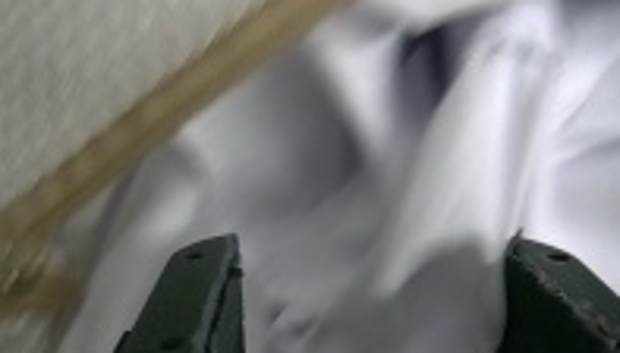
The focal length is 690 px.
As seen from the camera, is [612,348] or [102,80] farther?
[102,80]

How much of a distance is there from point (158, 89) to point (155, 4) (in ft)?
0.036

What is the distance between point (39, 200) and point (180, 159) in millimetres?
21

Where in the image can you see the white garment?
(398,329)

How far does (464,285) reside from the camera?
89mm

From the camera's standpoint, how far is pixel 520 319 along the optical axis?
0.086 m

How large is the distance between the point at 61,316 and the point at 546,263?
0.246 feet

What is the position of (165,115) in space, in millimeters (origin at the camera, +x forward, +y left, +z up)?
(93, 20, 8)

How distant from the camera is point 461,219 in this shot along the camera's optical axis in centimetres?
8.8

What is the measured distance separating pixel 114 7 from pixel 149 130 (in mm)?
17

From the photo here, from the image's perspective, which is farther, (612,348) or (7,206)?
(7,206)

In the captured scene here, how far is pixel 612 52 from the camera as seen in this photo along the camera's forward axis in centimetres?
11.2

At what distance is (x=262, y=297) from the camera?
101 millimetres

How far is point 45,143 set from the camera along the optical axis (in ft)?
0.324

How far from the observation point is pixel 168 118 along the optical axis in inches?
3.69

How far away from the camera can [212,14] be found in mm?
93

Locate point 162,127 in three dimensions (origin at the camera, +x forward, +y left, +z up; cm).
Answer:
(9.4, 2.0, 0.6)
